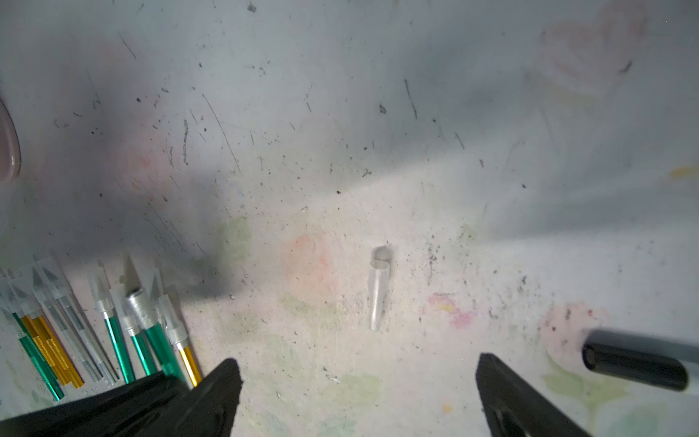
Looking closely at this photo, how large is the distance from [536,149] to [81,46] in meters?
0.304

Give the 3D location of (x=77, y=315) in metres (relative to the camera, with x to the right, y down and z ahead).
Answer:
(-0.301, 0.090, 0.268)

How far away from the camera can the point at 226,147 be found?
0.545ft

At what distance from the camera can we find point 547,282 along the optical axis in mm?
130

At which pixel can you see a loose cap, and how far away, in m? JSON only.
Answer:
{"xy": [378, 291], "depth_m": 0.158}

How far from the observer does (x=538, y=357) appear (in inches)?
5.56

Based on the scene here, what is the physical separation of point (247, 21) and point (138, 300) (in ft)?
0.783

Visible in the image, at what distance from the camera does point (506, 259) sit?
13.3 cm

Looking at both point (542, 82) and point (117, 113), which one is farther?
point (117, 113)

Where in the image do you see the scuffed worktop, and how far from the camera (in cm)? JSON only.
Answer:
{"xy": [340, 114], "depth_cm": 13.9}

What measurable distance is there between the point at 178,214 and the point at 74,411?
0.395ft

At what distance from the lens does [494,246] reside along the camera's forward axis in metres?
0.133

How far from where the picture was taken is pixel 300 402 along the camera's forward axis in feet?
0.685

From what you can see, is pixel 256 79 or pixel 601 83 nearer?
pixel 601 83

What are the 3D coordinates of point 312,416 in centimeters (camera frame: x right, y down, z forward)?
(-3.4, 15.0, 20.9)

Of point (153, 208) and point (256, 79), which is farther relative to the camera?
point (153, 208)

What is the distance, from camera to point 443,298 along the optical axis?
0.149m

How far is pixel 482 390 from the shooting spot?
3.55 inches

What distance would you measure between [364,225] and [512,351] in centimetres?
11.1
